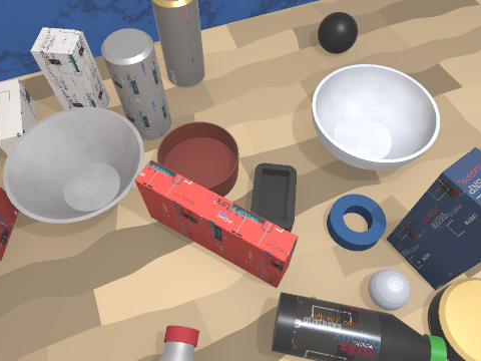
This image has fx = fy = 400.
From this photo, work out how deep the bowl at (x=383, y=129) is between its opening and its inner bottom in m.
0.055
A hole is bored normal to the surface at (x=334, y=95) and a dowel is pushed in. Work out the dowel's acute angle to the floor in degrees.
31
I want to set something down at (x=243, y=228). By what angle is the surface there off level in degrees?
0
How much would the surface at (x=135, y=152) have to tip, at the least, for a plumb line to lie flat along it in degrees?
34
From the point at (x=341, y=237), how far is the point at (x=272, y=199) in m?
0.088
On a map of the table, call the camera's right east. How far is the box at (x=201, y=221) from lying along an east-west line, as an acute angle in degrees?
30
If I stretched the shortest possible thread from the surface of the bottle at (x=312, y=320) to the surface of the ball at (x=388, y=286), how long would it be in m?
0.007
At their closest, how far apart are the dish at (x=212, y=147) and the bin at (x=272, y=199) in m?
0.020
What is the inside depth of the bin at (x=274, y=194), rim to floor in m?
0.013
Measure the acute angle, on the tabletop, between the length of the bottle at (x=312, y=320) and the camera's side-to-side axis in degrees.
11
